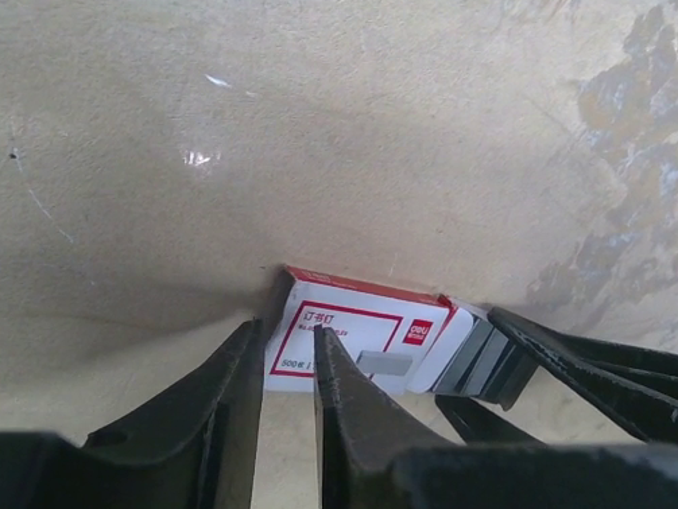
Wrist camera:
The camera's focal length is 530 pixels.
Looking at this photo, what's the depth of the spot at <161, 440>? It's about 6.9 centimeters away.
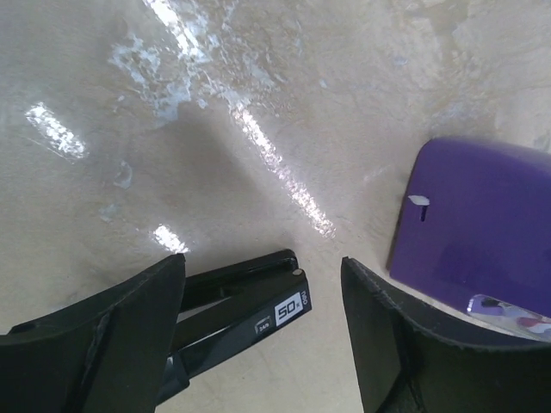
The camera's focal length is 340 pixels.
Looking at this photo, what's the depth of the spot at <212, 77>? It's about 17.8 centimeters away.
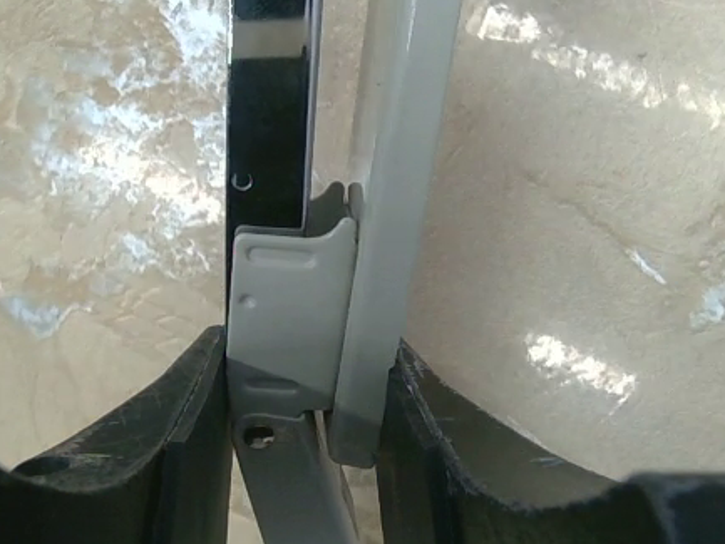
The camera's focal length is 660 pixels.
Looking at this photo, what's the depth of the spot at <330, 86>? It's about 16.9 centimeters away.
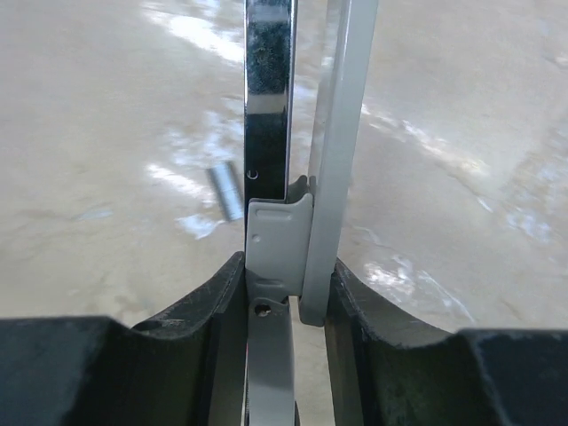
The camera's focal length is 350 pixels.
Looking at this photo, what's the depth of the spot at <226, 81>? It's about 20.4 centimeters away.
